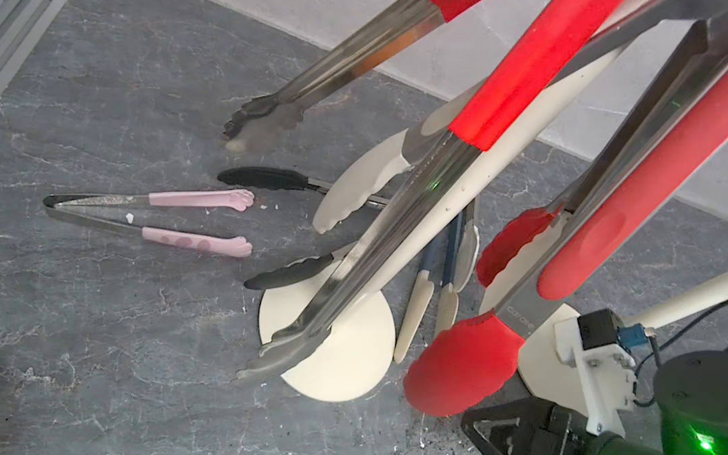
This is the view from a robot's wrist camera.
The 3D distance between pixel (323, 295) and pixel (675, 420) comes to 20.1 centimetres.
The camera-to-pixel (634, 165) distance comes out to 15.9 centimetres.
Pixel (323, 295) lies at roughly 20.9 centimetres from the camera.
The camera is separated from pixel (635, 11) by 15.0 centimetres.
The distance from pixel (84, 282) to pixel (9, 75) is 23.6 centimetres.
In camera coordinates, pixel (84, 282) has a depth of 37.1 centimetres.
